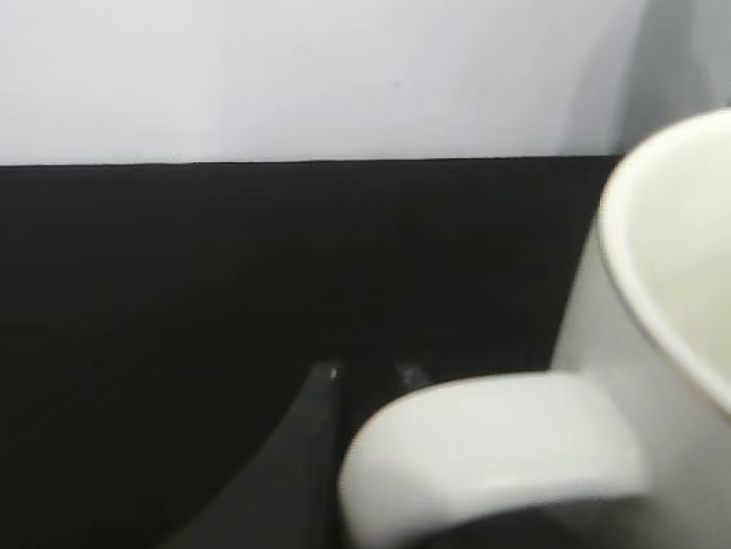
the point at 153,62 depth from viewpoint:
24.1 centimeters.
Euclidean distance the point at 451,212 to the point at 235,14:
10.4 centimeters.
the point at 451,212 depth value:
23.7 centimeters.
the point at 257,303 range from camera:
20.6 centimeters.
